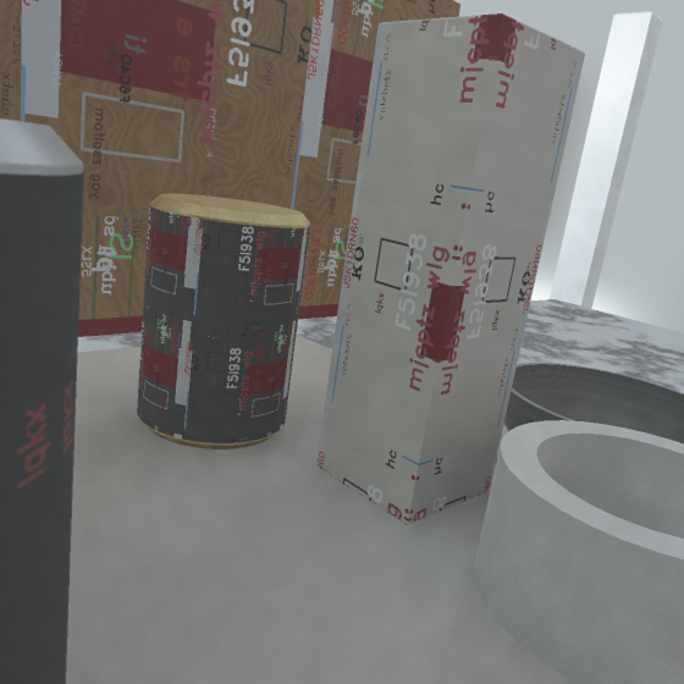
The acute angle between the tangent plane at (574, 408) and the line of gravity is 35°.
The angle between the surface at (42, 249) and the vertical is 0°.
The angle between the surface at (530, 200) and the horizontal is 90°.
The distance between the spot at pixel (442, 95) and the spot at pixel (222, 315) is 126 millimeters.
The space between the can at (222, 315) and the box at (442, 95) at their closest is 29 millimeters.
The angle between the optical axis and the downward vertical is 75°.
